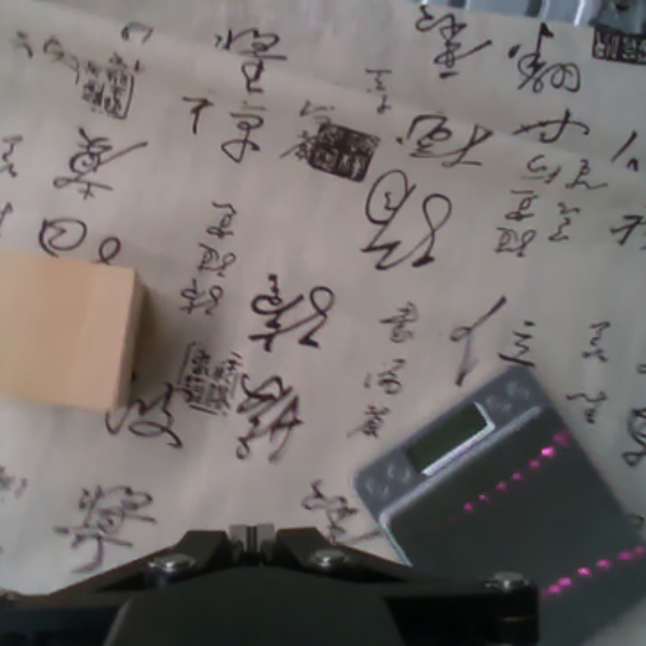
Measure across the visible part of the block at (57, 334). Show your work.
Actual size: about 6.0 cm
Edges: (47, 403), (70, 259)
Size in the image = sqrt((70 - 47)^2 + (403 - 259)^2) = 146 px
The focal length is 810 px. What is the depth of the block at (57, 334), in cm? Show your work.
Depth = focal length * actual size / size in the image = 810 * 6.0 / 146 = 33.3 cm
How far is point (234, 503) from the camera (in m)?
0.389
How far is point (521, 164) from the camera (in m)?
0.386
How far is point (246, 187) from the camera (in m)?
0.405
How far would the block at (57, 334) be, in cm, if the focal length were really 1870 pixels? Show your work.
Depth = focal length * actual size / size in the image = 1870 * 6.0 / 146 = 76.8 cm
